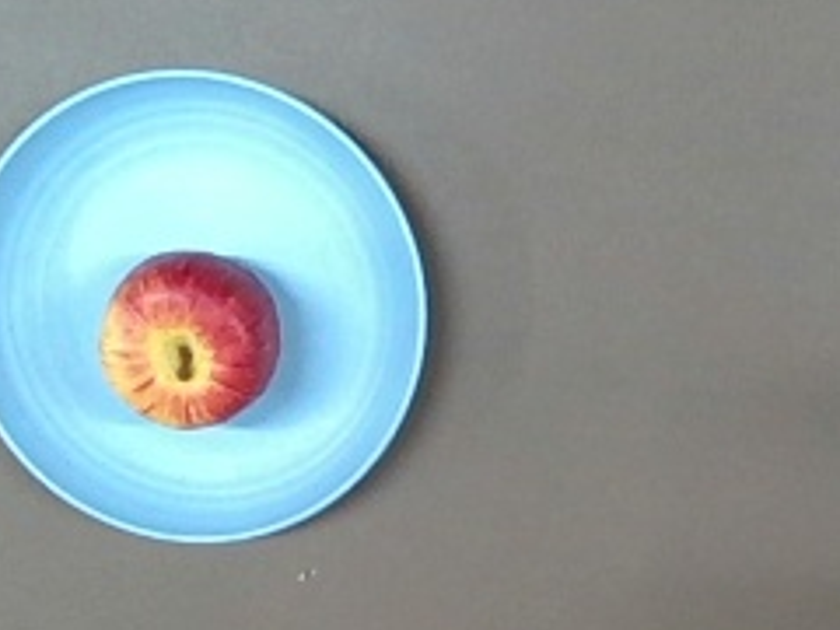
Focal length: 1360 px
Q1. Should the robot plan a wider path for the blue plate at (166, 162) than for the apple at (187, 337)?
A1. yes

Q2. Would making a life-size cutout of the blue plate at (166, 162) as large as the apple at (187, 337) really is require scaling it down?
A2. yes

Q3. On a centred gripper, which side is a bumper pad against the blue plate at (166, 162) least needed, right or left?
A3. right

